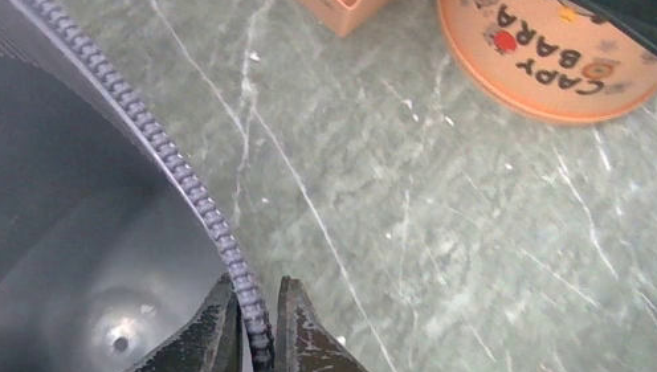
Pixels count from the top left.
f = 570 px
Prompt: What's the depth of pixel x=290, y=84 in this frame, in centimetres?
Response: 52.6 centimetres.

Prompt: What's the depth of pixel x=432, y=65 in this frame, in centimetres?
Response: 56.0 centimetres.

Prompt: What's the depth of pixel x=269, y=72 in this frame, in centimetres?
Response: 52.8 centimetres.

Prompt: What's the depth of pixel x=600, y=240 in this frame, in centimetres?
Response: 51.8 centimetres.

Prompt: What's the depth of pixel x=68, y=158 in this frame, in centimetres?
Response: 22.6 centimetres.

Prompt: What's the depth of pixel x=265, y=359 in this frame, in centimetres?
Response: 11.2 centimetres.

